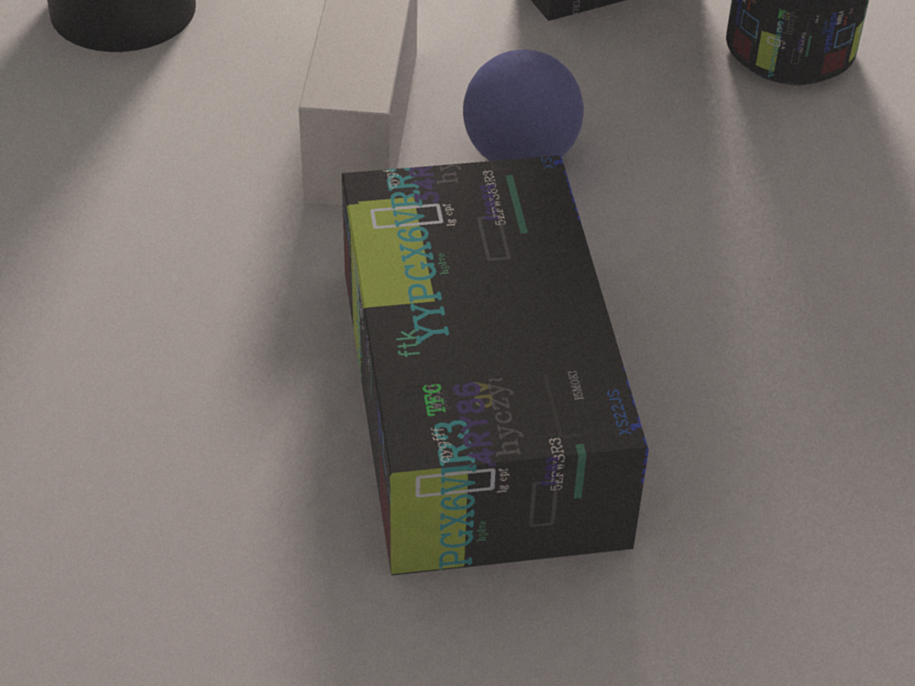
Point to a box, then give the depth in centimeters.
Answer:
[488, 367], 65.8 centimeters

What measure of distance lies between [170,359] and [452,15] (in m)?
0.278

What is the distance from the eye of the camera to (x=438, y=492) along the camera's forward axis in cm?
63.2

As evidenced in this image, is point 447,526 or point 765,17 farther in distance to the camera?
point 765,17

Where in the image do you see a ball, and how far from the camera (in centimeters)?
(522, 107), 78.9 centimeters

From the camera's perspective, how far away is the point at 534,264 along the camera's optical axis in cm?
69.8

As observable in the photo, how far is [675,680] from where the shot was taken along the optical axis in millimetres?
635

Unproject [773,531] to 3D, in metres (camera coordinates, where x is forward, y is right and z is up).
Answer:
(0.683, 0.124, -0.074)

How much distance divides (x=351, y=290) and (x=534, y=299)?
9.3 cm

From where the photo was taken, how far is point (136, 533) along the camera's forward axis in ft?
2.218

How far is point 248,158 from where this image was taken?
83.3 cm

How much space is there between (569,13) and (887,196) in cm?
20.1

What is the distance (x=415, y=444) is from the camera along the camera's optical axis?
2.069 ft

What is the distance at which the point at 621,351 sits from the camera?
750 mm

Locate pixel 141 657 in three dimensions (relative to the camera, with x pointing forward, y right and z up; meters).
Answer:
(0.637, -0.115, -0.115)

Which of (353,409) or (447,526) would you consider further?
(353,409)

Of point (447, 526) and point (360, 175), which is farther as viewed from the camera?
point (360, 175)

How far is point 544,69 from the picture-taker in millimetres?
796

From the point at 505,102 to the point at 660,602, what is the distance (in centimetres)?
25.2
